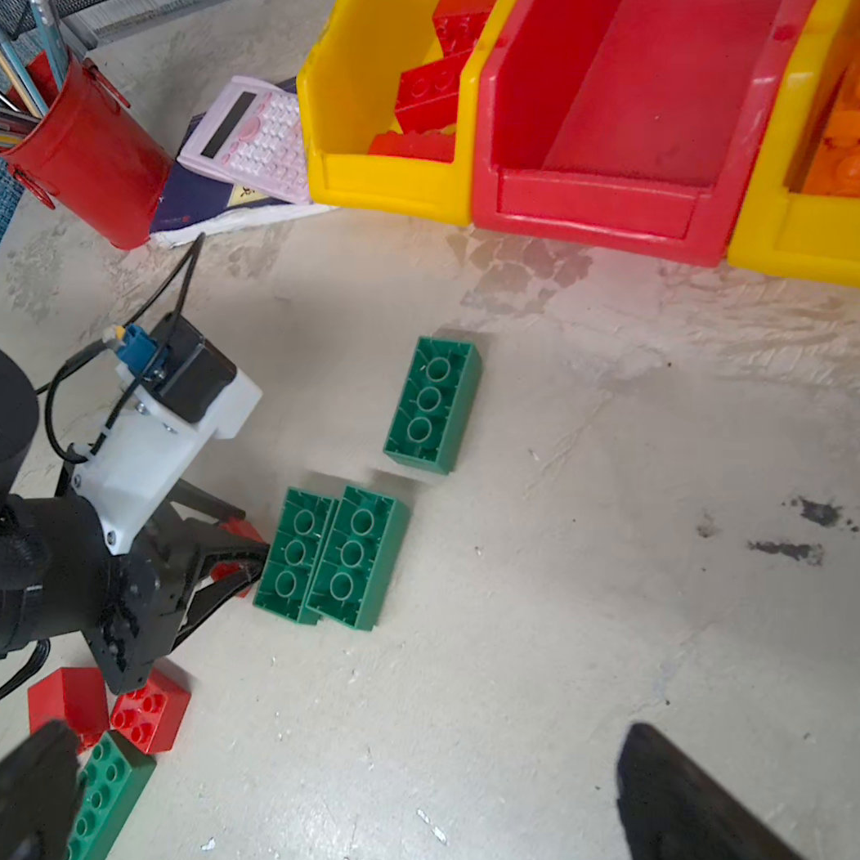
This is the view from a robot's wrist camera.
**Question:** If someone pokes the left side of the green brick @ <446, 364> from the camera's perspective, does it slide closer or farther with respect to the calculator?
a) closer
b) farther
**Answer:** b) farther

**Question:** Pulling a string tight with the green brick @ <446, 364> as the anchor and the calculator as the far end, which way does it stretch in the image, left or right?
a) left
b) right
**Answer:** a) left

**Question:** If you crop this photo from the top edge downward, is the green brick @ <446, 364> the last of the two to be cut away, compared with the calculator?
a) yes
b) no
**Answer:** a) yes

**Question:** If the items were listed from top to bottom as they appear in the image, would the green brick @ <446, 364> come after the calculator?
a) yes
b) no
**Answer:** a) yes

